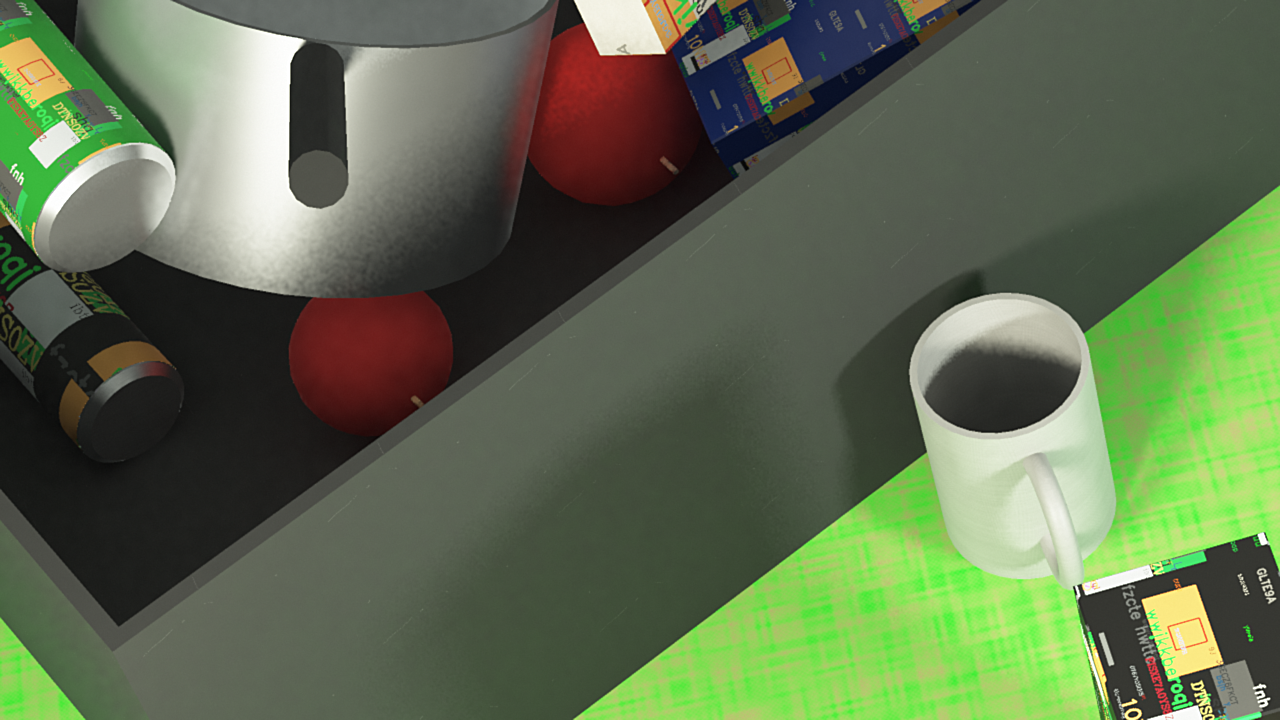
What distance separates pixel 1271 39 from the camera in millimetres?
1742

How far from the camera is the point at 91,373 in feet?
5.93

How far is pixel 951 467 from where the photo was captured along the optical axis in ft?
5.49

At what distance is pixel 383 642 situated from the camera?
1.61 m

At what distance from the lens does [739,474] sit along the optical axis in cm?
169.3

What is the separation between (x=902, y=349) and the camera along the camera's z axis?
1711mm

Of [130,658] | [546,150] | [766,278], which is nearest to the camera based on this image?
[130,658]

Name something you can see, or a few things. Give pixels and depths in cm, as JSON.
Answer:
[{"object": "mug", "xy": [1027, 474], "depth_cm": 166.3}]

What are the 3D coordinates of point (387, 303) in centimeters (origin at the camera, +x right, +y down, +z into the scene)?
(-10.6, -2.4, 178.2)

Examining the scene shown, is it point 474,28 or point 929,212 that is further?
point 474,28

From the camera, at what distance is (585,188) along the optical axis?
1.83 meters

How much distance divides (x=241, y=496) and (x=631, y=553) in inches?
8.66

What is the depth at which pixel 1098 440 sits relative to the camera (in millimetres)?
1686

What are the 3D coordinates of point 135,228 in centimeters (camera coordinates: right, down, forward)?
(-20.5, -5.3, 172.4)

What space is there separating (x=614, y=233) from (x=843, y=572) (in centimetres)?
21.2

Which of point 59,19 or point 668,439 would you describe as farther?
point 59,19

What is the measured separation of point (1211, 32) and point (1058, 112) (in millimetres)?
80

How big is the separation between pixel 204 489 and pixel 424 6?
23.6 centimetres
